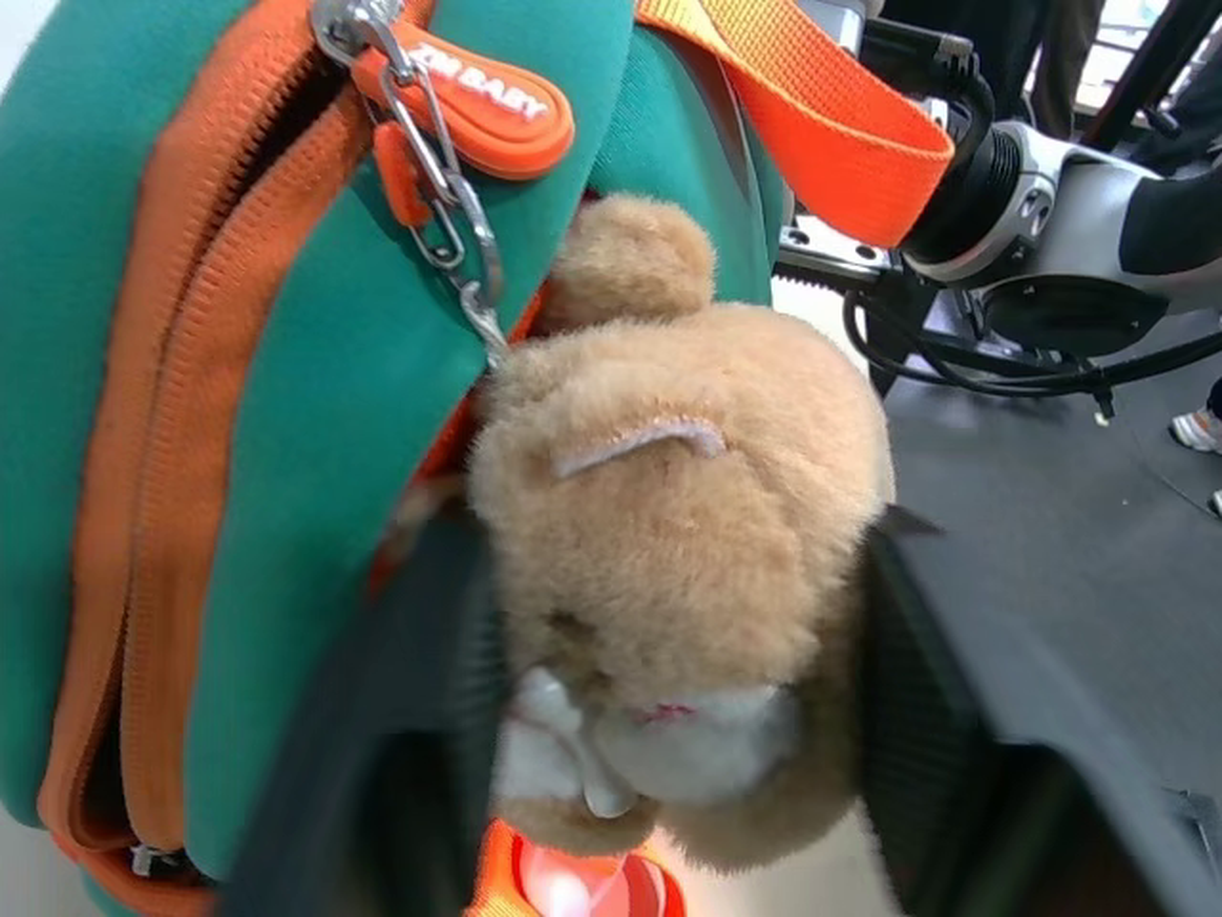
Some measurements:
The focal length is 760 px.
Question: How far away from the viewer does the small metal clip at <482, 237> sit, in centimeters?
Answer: 8.0 cm

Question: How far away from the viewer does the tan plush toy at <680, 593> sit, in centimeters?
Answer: 7.4 cm

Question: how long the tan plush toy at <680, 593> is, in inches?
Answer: 3.0 in

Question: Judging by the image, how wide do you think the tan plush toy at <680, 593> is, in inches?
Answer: 1.7 in

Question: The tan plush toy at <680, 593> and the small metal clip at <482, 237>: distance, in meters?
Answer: 0.043 m

